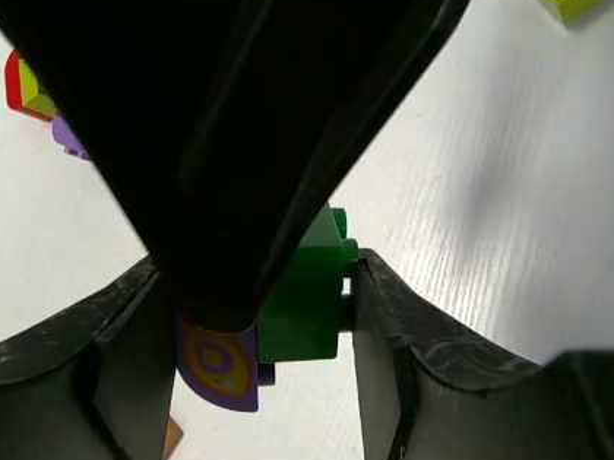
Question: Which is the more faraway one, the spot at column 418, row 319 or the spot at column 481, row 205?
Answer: The spot at column 481, row 205

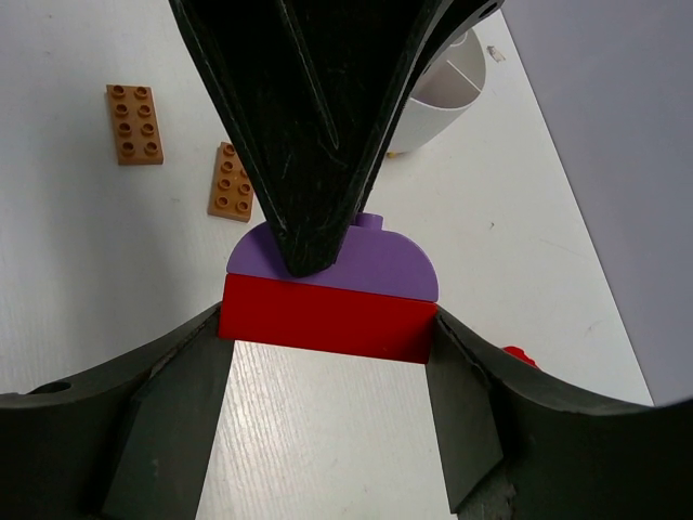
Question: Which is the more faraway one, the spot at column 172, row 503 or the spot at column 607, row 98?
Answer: The spot at column 607, row 98

